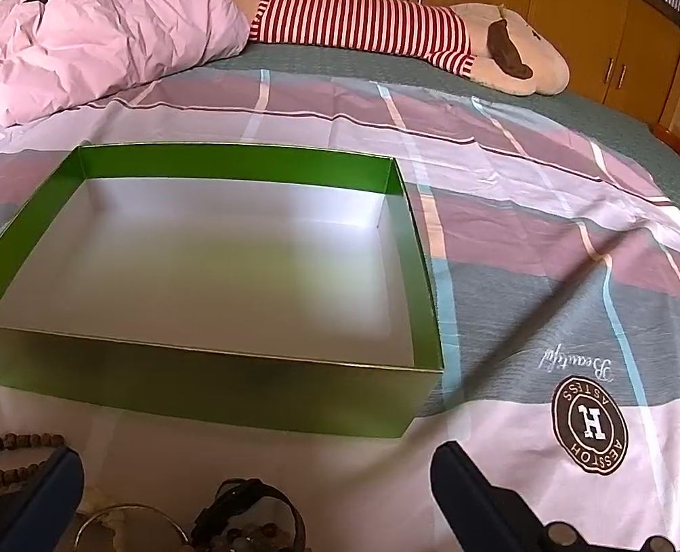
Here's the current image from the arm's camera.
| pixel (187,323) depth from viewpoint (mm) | 272 |
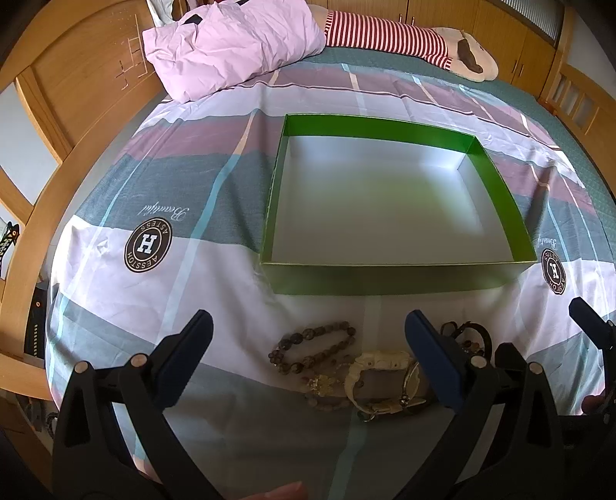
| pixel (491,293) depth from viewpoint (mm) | 218 |
